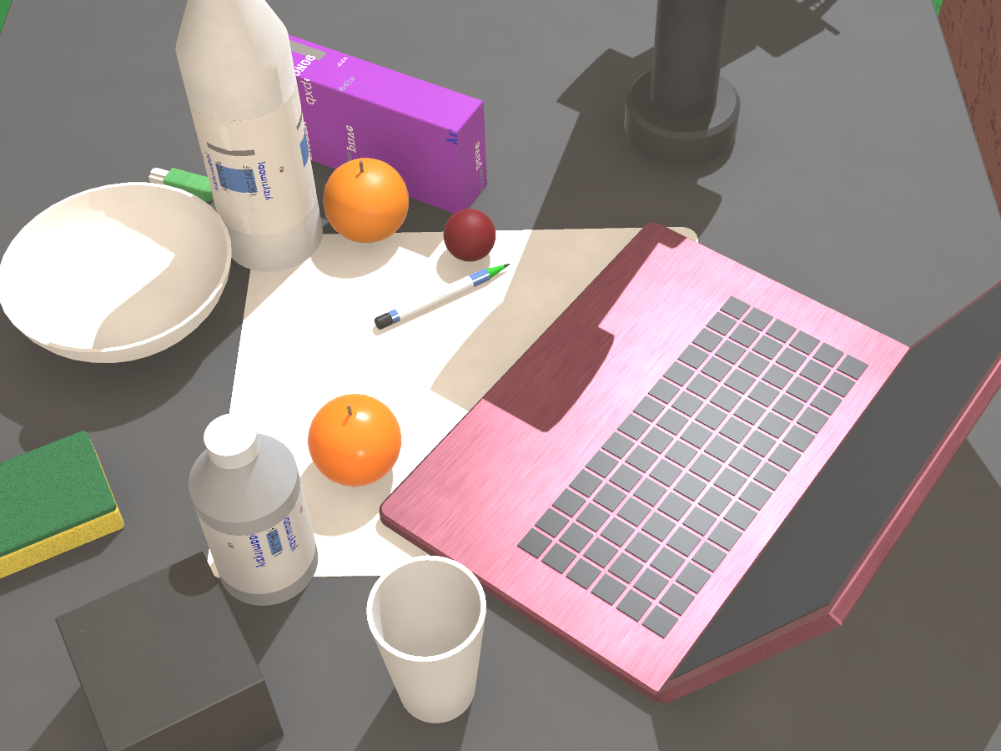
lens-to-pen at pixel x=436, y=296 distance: 1.018 meters
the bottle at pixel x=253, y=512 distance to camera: 0.793 meters
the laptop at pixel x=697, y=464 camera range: 0.913 meters
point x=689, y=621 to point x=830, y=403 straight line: 0.199 meters
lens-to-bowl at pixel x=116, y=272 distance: 1.048 meters
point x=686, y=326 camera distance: 0.989 meters
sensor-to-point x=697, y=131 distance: 1.086 meters
